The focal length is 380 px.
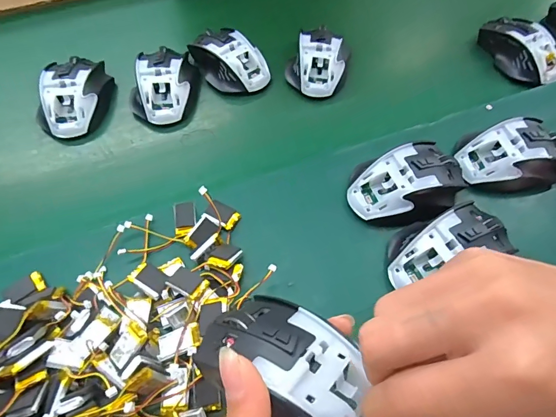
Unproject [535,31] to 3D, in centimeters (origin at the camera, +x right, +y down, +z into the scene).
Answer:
(32.8, -22.6, 48.9)

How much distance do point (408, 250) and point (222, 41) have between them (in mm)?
328

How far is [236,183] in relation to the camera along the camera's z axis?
0.420 meters

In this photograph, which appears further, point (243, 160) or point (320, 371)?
point (243, 160)

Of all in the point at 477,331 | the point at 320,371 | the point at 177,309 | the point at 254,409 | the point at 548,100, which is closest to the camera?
the point at 477,331

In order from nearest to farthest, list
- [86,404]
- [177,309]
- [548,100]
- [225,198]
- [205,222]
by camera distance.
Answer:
[86,404], [177,309], [205,222], [225,198], [548,100]

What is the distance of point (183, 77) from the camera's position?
44.8 cm

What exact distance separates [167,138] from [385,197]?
0.247m

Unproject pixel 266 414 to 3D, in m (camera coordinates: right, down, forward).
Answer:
(-0.005, 0.090, 0.167)

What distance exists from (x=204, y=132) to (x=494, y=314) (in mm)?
368

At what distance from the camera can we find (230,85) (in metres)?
0.466

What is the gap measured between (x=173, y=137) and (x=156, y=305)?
20.0cm

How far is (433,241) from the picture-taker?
12.80 inches

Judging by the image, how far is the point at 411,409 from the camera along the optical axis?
0.464ft

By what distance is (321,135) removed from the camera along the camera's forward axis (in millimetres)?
460

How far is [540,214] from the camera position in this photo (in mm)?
391

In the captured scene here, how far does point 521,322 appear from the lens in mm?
128

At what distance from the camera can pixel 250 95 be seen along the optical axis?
0.475m

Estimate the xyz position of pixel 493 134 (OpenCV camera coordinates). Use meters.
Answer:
(0.220, -0.075, 0.391)

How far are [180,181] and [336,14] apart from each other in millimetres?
820

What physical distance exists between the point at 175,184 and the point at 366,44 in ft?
2.782

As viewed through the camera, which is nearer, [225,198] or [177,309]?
[177,309]

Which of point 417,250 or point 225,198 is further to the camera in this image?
point 225,198
